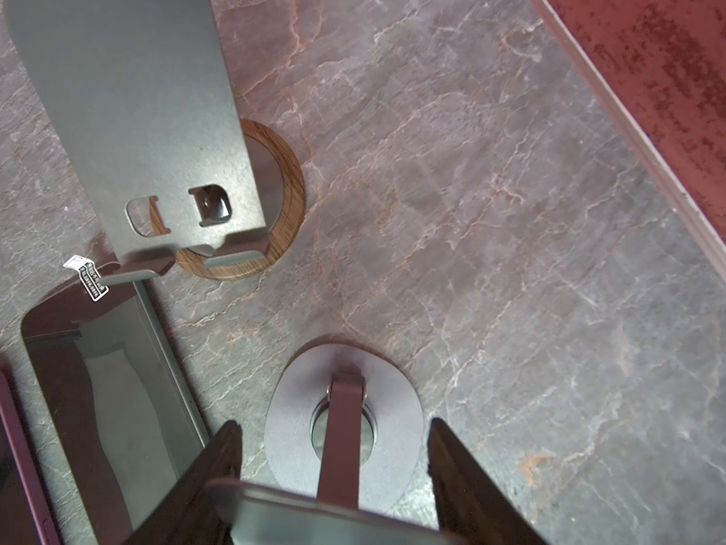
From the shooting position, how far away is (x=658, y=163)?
0.253m

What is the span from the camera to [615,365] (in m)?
0.184

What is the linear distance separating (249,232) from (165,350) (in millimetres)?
90

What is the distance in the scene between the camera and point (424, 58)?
7.79 inches

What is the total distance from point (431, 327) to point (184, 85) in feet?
0.514

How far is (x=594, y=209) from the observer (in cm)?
19.4

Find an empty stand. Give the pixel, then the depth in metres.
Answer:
(394, 425), 0.168 metres

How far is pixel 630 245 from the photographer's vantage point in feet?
0.632

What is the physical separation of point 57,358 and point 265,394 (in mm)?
118

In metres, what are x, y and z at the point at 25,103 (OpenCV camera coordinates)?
(-0.227, -0.106, 0.178)

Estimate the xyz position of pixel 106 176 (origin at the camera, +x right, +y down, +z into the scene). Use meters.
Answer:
(-0.101, -0.035, 0.108)

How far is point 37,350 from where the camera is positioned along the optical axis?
0.153m

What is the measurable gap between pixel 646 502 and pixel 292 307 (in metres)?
0.206

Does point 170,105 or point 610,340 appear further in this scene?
point 610,340

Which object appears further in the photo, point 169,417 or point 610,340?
point 610,340

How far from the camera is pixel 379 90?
19.3cm

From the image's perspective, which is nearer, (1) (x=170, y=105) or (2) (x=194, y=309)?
(1) (x=170, y=105)

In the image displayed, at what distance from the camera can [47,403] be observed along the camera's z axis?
0.151 m
